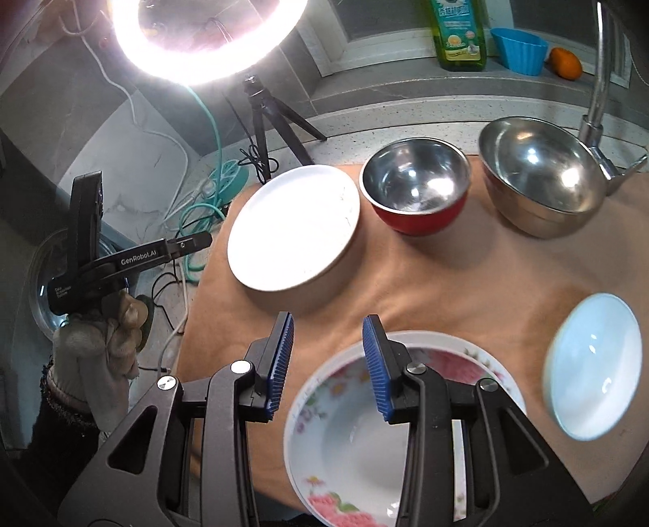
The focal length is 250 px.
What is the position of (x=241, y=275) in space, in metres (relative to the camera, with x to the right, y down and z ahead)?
(-0.097, 0.021, 0.280)

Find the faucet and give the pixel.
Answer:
(598, 93)

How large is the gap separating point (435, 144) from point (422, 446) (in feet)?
0.862

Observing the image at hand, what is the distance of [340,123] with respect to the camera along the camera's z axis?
0.417m

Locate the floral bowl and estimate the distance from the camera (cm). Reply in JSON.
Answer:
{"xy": [357, 438], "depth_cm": 17.0}

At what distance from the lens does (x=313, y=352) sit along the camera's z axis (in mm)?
233

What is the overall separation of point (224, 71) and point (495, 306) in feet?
1.331

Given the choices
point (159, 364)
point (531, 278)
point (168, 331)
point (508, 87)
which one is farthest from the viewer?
point (168, 331)

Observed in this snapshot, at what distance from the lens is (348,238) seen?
0.241 metres

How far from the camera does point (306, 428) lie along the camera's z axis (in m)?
0.169

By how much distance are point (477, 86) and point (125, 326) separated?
55.4cm

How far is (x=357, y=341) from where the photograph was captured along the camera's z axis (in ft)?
0.722

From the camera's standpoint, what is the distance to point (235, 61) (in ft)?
0.770

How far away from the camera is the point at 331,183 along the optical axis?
30.5cm

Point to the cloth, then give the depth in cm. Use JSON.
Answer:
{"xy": [467, 276], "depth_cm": 20.3}

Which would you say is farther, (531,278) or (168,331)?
(168,331)

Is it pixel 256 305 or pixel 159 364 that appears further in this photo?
pixel 159 364

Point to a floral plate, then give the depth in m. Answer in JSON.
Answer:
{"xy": [487, 357], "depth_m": 0.147}

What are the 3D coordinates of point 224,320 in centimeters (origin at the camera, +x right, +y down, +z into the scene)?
(-13.1, 8.1, 29.8)

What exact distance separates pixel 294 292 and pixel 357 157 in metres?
0.252

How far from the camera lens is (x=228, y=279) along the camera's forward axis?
323mm
